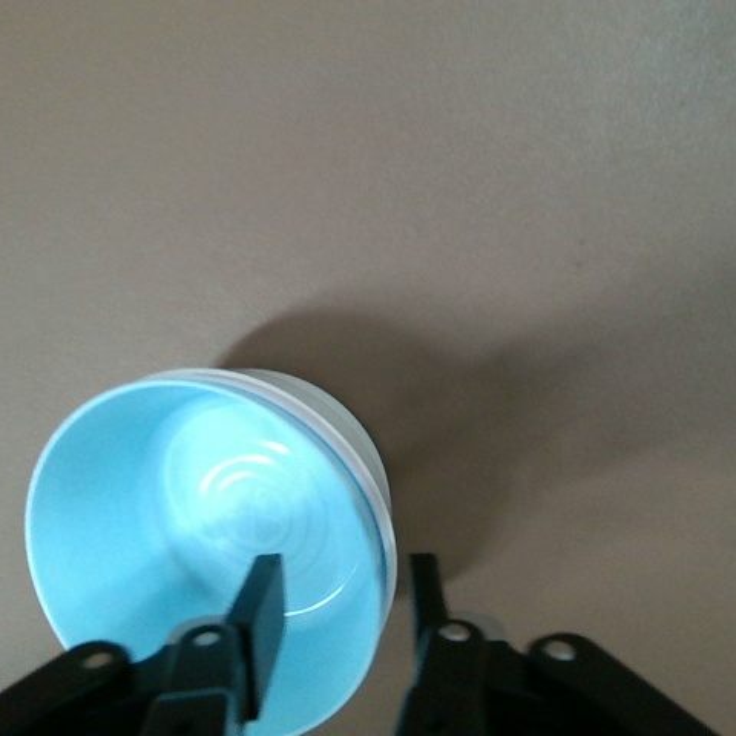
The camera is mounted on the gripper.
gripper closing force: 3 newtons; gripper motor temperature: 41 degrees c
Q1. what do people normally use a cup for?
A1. holding drinks

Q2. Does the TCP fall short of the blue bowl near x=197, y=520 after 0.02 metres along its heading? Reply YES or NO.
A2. YES

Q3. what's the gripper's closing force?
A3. the gripper's closing force is 3 newtons.

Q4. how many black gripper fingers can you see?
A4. two

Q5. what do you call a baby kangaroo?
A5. a joey

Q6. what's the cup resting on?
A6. a plain greyish-brown surface

